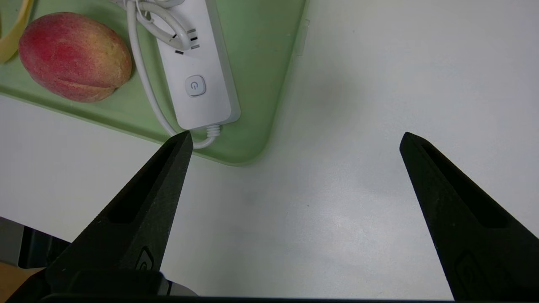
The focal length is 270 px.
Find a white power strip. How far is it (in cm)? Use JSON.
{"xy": [197, 66], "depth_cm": 22.1}
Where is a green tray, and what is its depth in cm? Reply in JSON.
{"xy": [259, 21], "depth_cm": 23.9}
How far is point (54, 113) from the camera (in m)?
0.285
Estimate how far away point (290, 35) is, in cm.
23.7
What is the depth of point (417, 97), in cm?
22.7
